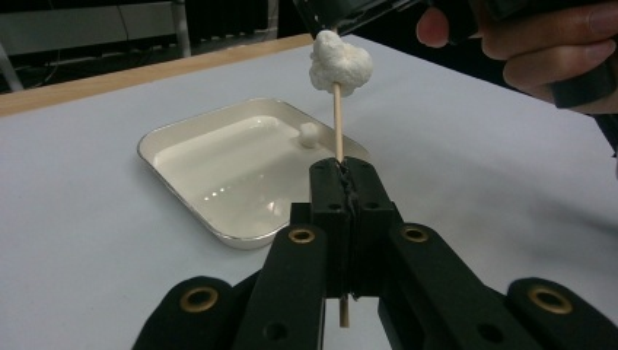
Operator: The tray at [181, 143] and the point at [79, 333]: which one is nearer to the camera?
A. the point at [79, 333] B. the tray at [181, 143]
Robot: A.
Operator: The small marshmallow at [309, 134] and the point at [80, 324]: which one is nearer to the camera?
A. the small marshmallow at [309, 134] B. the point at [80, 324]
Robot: B.
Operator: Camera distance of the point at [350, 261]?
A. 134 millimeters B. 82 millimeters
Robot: B.
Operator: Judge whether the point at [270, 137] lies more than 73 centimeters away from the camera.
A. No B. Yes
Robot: A.
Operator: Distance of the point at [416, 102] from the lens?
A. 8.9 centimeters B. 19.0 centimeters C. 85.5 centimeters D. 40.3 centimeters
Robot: D.
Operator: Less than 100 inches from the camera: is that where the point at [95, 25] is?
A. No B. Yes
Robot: B.
